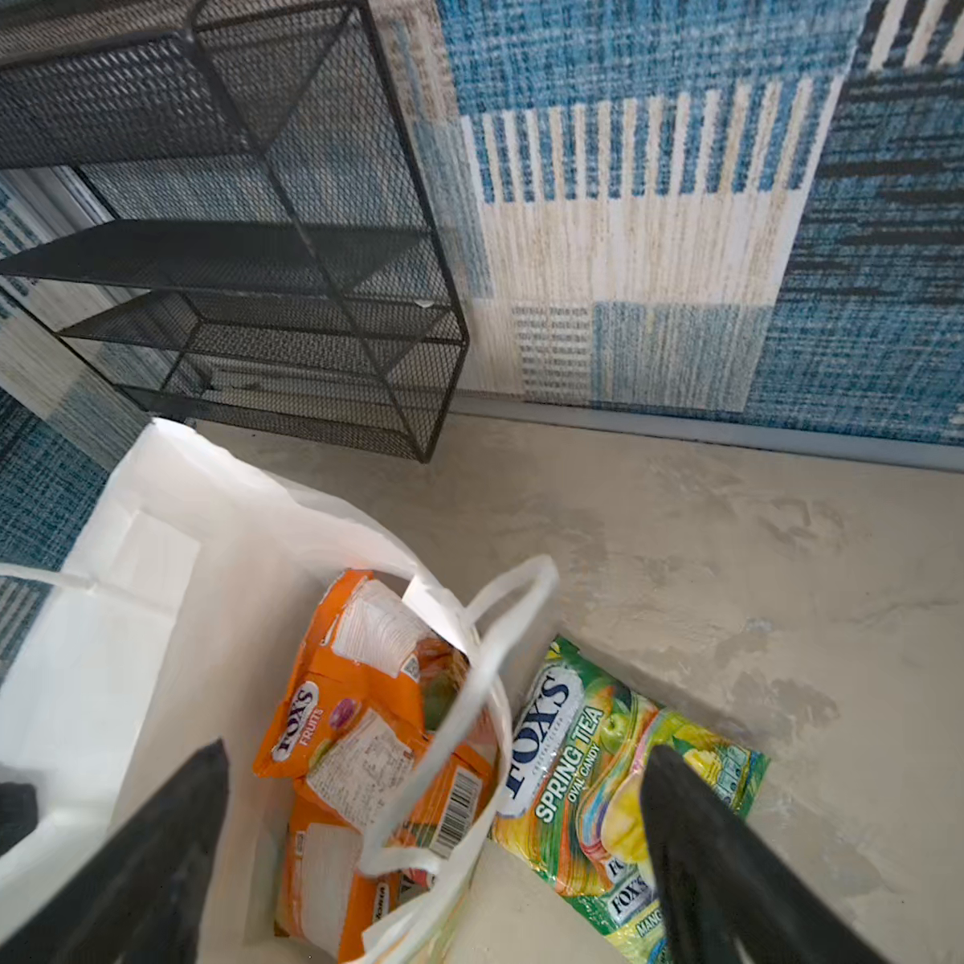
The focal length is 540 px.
### Calling sorted(objects, key=lambda o: o.y) on pixel coordinates with y pointing down, which is first, the yellow-green snack @ (588, 731) or the orange snack packet @ (331, 901)?
The yellow-green snack

### If the orange snack packet @ (331, 901) is nudged a bit to the left in the camera view, does the horizontal gap between it and the yellow-green snack @ (588, 731) shrink?
No

### Sorting the orange snack packet @ (331, 901) and the yellow-green snack @ (588, 731) by pixel row counted from the top, largest first, which ends up first in the list: the orange snack packet @ (331, 901) or the yellow-green snack @ (588, 731)?
The orange snack packet

### As the wrist camera sees it, which direction, right or left, takes the gripper away from contact with the orange snack packet @ (331, 901)?
Right

